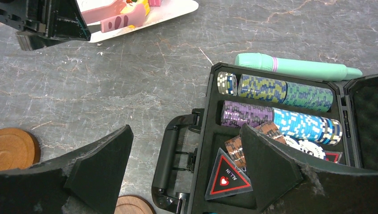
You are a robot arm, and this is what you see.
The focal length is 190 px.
The case handle at column 168, row 156: how far in front of the fingers, along the direction the hand points?
A: 3 centimetres B: 5 centimetres
Answer: B
Does the TCP fall short of the mint-green tube at column 294, row 67 after 13 centimetres along its heading?
A: No B: Yes
Answer: B
